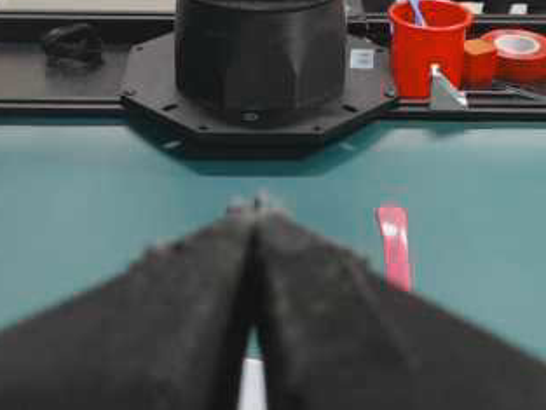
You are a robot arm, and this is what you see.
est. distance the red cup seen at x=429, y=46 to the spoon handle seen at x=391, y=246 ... 261 millimeters
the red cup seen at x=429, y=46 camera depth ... 821 millimeters
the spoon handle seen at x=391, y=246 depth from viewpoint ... 606 millimeters
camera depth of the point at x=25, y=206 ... 696 millimeters
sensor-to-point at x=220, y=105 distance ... 765 millimeters
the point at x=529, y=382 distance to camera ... 70 millimeters
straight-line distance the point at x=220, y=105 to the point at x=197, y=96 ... 22 millimeters
